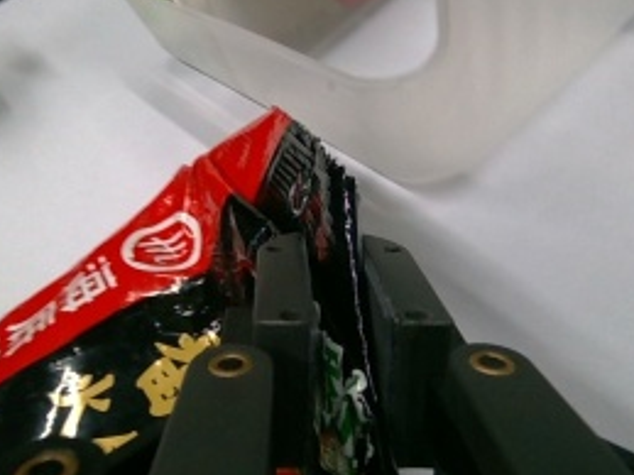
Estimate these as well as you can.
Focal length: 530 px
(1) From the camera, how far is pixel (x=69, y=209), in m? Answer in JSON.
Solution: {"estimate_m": 0.245}
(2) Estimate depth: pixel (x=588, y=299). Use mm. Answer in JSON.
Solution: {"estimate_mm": 140}
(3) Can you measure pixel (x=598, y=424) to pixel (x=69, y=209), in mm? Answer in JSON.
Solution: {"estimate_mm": 225}
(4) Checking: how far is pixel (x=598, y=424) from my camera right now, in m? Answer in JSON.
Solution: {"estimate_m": 0.123}
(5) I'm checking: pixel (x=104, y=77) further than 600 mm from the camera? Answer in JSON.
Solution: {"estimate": false}
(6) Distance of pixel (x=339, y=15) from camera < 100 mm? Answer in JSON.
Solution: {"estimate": false}
